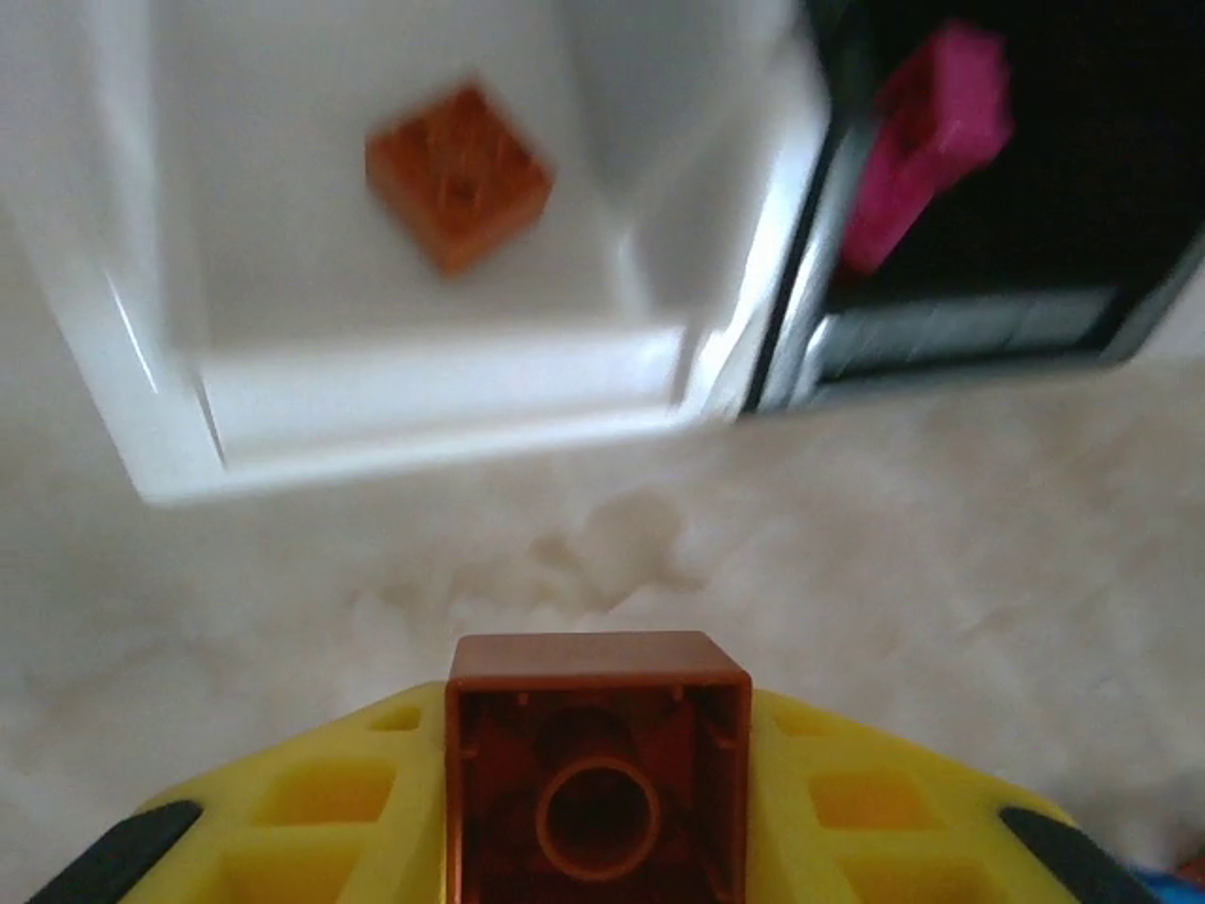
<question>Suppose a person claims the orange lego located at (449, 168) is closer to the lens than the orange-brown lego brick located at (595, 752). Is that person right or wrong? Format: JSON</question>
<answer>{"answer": "wrong"}</answer>
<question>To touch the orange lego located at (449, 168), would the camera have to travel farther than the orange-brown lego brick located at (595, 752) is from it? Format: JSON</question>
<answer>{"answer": "yes"}</answer>
